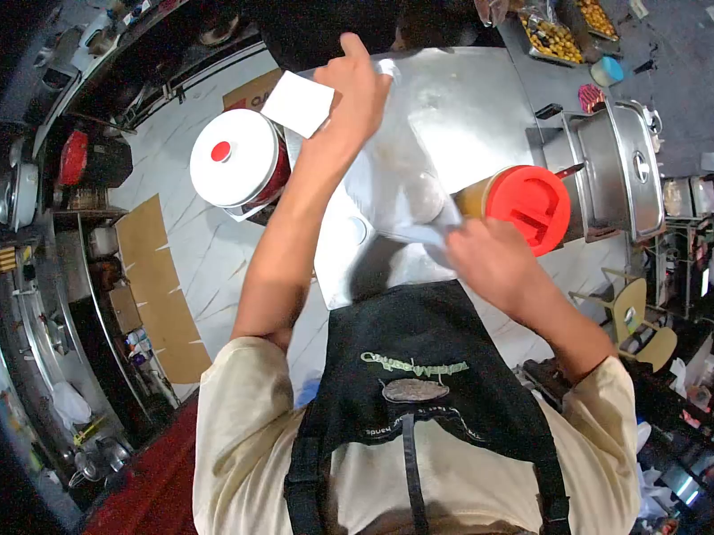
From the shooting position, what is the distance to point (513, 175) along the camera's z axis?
1.216 feet

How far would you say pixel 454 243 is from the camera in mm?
269

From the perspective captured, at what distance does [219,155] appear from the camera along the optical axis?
580 mm

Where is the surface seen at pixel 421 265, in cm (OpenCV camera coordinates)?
(15.3, -0.5, 64.6)

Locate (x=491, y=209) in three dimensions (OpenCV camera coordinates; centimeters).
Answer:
(21.3, -9.3, 39.6)

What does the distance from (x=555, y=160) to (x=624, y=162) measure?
0.941 ft

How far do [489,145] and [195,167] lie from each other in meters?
0.78

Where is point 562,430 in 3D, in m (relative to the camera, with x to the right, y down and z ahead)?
(0.183, 0.156, 0.167)

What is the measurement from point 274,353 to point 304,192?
170mm

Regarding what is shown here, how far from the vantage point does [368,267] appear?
674 mm

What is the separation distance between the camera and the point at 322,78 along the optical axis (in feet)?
0.76

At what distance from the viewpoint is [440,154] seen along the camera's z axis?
23.70 inches

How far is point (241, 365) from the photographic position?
252 millimetres

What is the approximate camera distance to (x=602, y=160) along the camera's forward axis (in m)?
0.42

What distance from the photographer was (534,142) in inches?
23.32

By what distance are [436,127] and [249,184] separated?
478mm
